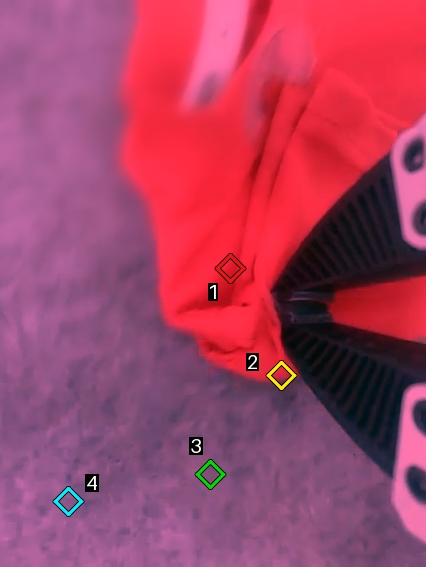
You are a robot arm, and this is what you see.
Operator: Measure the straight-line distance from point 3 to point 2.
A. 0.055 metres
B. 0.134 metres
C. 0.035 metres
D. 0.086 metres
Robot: C
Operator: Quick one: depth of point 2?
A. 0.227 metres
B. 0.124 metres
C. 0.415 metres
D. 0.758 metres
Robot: B
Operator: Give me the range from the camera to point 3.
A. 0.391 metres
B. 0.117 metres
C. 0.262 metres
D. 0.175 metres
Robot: B
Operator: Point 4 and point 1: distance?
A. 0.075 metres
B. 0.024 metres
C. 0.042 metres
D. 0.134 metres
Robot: A
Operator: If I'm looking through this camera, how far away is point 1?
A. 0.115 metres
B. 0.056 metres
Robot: A
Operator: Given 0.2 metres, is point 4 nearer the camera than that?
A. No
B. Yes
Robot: B
